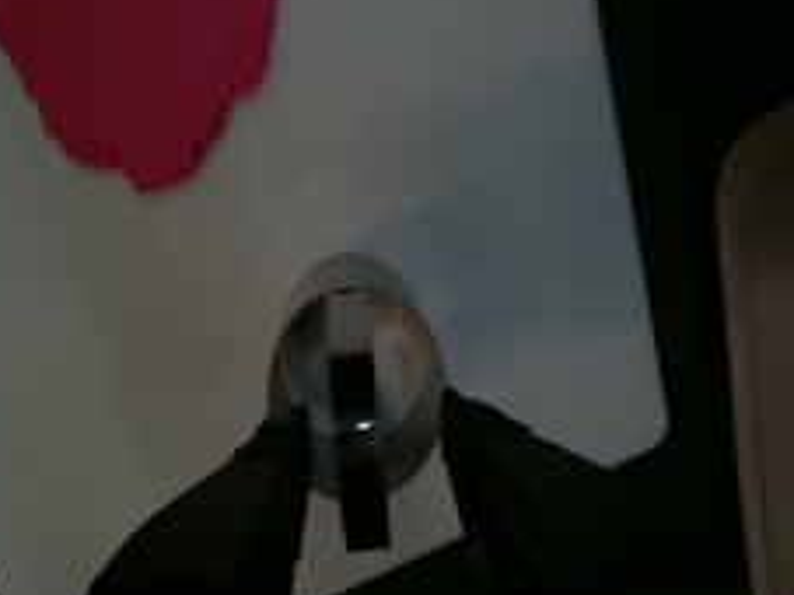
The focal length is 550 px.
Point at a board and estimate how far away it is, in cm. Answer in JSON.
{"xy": [428, 127], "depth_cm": 18.1}
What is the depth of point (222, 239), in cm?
18.8
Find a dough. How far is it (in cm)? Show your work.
Location: (138, 43)
Edges: (5, 54), (267, 54)
Size in pixels = 267 - 5 = 262 px
Real size ~ 8.3 cm
Depth = focal length * real size / size in pixels = 550 * 8.3 / 262 = 17.4 cm
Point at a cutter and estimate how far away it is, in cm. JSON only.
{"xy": [358, 365], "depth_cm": 13.7}
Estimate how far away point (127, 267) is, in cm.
19.0
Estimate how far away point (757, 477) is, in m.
0.211
